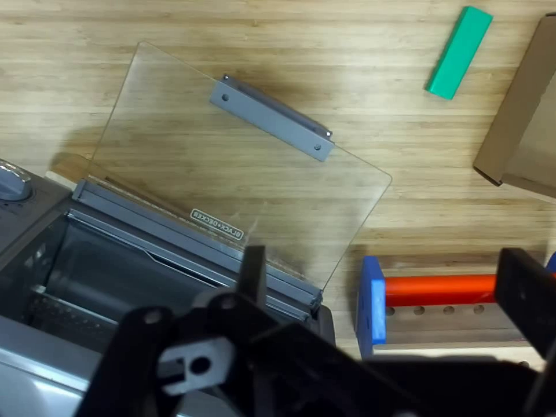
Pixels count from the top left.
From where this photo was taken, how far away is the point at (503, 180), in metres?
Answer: Maybe 0.447 meters.
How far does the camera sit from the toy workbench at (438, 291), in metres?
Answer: Its depth is about 0.507 meters.
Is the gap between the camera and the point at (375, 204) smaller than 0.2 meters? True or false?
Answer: false
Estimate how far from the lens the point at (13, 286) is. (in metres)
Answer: Close to 0.400 meters.
